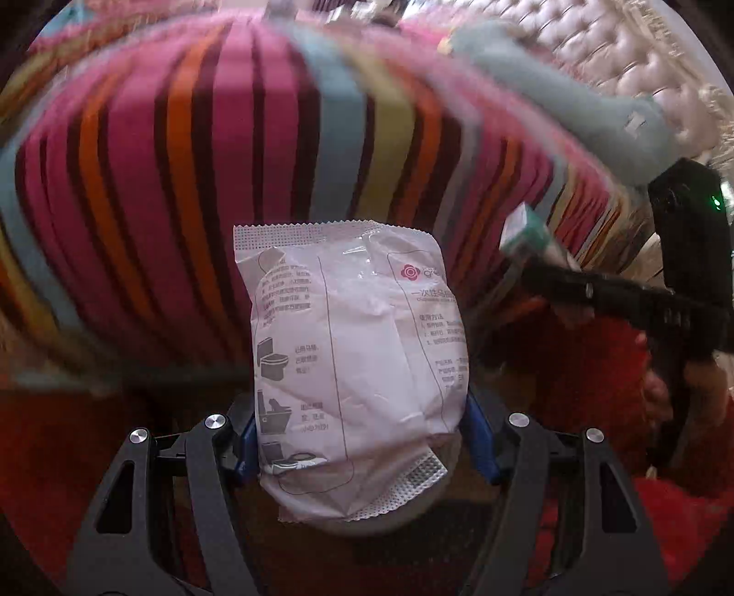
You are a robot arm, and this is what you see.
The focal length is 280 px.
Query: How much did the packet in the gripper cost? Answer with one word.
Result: Unknown
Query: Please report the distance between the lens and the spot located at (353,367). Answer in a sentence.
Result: That's 3.2 inches.
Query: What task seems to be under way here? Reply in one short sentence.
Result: A gripper seems to be picking up or moving a white printed packet beside a bed.
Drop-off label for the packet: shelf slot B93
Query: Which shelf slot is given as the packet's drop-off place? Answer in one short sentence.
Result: The packet's drop-off place is shelf slot B93.
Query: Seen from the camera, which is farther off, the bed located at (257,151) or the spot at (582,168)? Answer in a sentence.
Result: The spot at (582,168) is the more distant one.
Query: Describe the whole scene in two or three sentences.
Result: A black gripper with blue parts holds a crinkled white packet printed with text and small drawings. Behind it is a bed with a brightly striped cover and a tufted, pale headboard. To the right, a hand holds another black device, and the floor area looks red.
